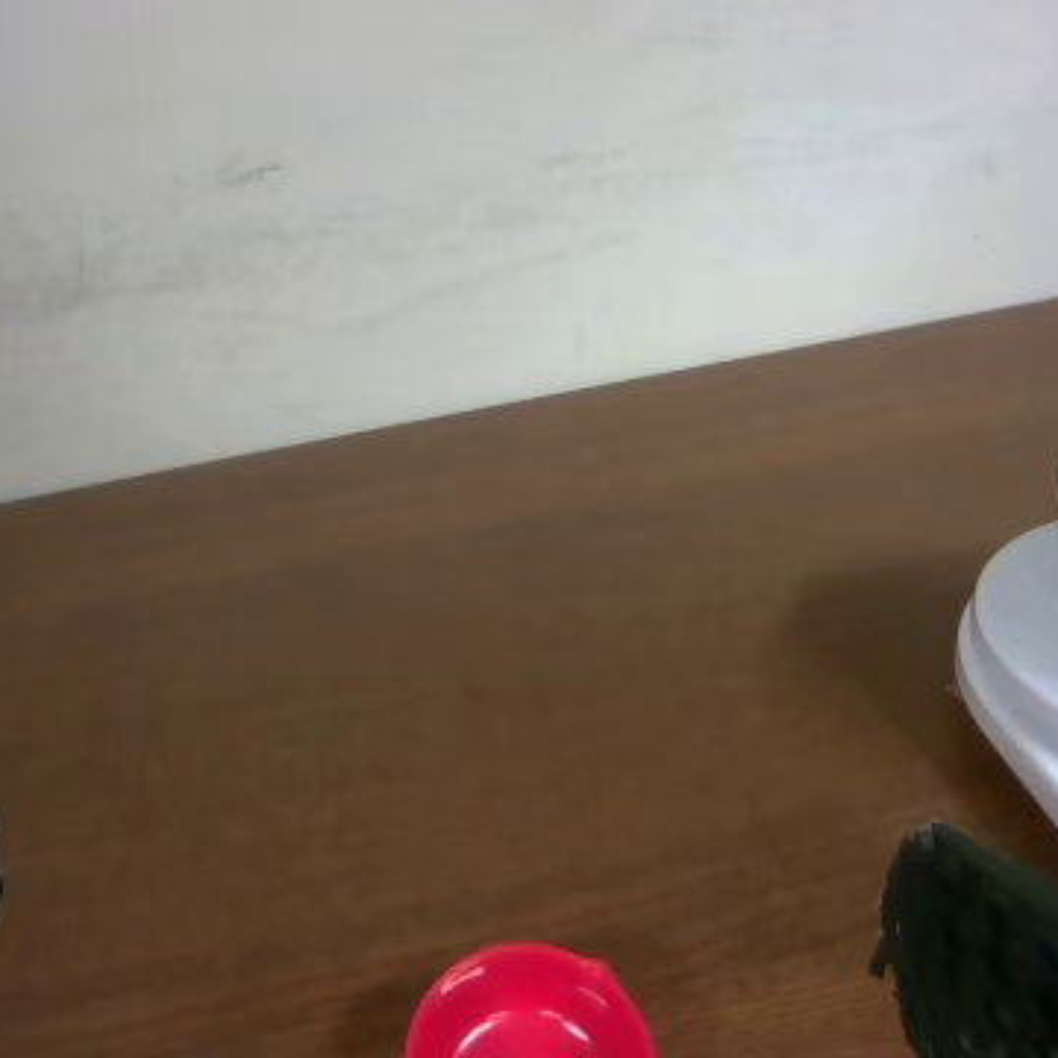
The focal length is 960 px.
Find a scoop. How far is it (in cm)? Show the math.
Pixel: (530, 1000)
Endpoints: (421, 1000), (630, 1000)
Size in pixels = 630 - 421 = 209 px
True size ≈ 5.1 cm
Depth = focal length · true size / size in pixels = 960 · 5.1 / 209 = 23.4 cm
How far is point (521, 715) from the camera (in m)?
0.367
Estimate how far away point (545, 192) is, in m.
0.566
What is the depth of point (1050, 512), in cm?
42.6
